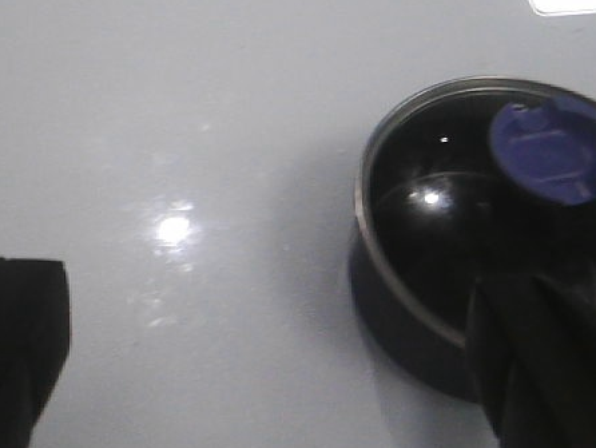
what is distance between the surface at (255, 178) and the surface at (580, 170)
approx. 21.7 cm
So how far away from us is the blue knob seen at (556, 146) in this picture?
approx. 30.6 cm
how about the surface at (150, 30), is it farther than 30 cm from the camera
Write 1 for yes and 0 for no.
1
